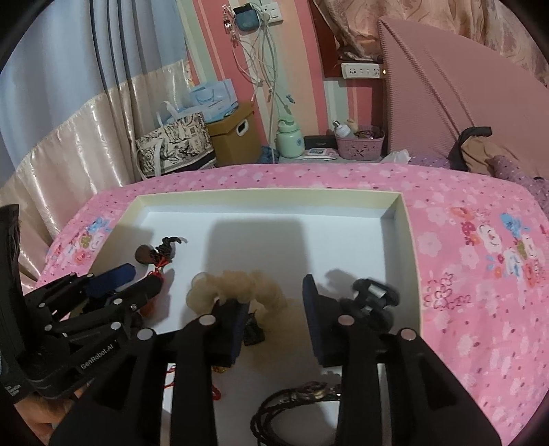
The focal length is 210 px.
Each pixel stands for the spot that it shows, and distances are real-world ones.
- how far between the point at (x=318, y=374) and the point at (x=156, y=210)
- 27.7 cm.
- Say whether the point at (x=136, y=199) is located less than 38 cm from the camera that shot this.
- Yes.
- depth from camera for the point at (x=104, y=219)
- 28.5 cm.
